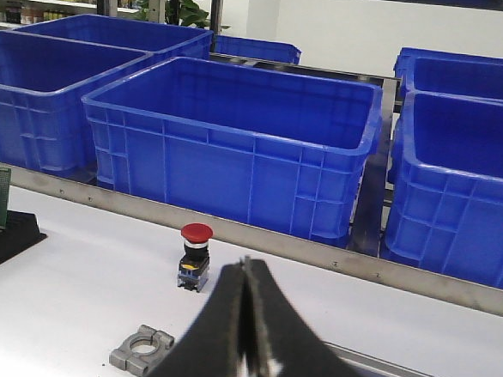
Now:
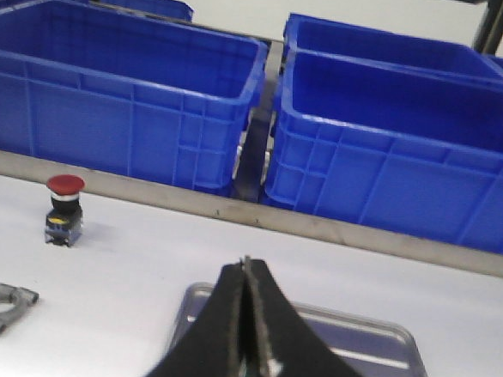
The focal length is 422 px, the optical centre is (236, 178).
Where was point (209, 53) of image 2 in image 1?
[323, 100]
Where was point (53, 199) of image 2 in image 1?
[186, 246]
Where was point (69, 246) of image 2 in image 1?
[198, 291]
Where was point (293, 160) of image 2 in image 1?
[417, 212]
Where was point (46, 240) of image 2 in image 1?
[178, 285]
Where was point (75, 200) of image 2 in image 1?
[205, 248]
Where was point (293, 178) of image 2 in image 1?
[417, 231]
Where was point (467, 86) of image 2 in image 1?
out of view
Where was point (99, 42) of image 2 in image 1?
[220, 94]
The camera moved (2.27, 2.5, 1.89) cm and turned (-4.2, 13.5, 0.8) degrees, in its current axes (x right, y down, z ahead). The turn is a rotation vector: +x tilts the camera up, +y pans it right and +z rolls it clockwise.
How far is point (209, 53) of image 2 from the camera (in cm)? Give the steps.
In image 1: (323, 100)
Lens distortion: small
Without the rotation = (323, 100) rotated by (4.2, -13.5, -0.8) degrees = (222, 69)
Shift in y = 69 − 53 = 16 px
Pixels from centre = 69 − 178 = -109 px
Depth = (focal length × move down − pixels from centre × move ahead) ÷ shift = (422 × 2.5 − (-109) × 1.89) ÷ 16 = (1055 − (-206.01)) ÷ 16 = 1261.01 ÷ 16 = 78.8 cm
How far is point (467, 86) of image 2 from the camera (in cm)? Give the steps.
In image 1: out of view, so can't triangulate
Depth ≈ 77.5 cm
